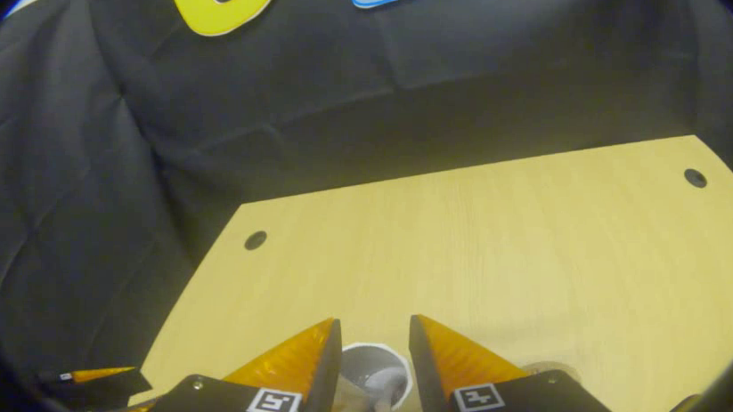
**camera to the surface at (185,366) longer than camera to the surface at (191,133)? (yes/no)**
no

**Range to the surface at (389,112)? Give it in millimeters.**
~503 mm

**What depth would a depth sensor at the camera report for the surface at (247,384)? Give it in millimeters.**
~76 mm

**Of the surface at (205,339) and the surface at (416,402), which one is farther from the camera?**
the surface at (205,339)

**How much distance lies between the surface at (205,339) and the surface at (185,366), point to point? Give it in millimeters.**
~66 mm

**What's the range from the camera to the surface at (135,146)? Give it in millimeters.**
~646 mm

